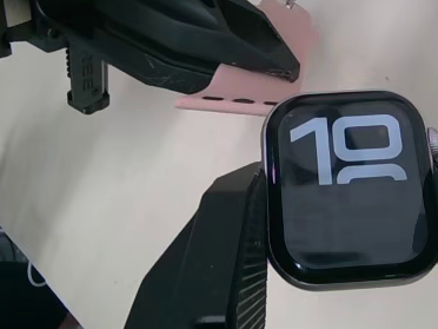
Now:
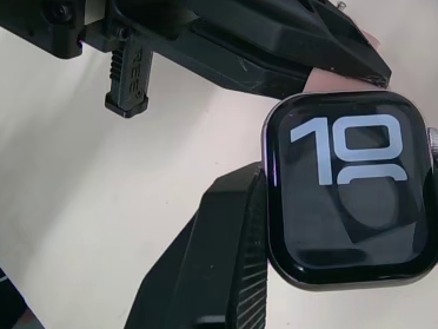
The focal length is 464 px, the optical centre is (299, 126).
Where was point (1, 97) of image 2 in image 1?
[13, 95]
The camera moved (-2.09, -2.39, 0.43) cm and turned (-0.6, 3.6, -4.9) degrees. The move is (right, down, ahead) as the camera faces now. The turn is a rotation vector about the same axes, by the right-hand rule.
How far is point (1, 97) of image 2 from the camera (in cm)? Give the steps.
Match in image 1: (13, 95)
Lens distortion: small
Corrected for the turn = (13, 95) rotated by (0.6, -3.6, 4.9) degrees = (-25, 62)
Shift in y = 62 - 97 = -35 px
Pixels from centre = 62 - 126 = -64 px
Depth = (focal length * move down - pixels from centre * move ahead) / shift = (464 * (-2.39) - (-64) * 0.43) / (-35) = (-1108.96 - (-27.52)) / (-35) = -1081.44 / (-35) = 30.9 cm
